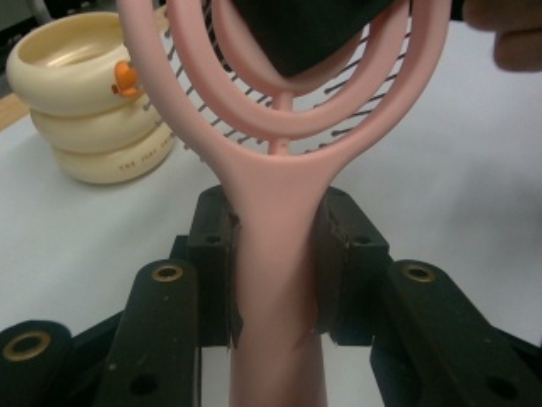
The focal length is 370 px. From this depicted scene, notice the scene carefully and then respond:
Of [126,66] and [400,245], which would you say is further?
[400,245]

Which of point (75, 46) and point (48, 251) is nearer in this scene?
point (48, 251)

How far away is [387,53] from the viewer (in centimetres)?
8.1

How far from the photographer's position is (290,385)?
0.267 ft

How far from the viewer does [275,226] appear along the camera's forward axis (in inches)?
3.08

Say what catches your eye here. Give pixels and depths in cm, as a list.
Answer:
- handle (276,255): 7.9 cm

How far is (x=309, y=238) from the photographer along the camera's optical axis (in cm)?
8.1

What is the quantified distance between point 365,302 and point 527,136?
0.31 m

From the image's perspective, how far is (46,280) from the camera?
22.9cm

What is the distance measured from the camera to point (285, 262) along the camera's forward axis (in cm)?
7.9

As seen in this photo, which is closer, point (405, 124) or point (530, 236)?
point (530, 236)

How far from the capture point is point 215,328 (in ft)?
0.24

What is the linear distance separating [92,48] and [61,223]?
5.36 inches

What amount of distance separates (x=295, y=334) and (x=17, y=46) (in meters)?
0.28

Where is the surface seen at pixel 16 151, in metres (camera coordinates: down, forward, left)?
(-0.047, 0.315, 0.233)

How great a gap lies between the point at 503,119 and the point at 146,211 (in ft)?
0.99

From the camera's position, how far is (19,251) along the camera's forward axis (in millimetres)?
244

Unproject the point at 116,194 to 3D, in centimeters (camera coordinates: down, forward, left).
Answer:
(-0.7, 27.8, 12.2)
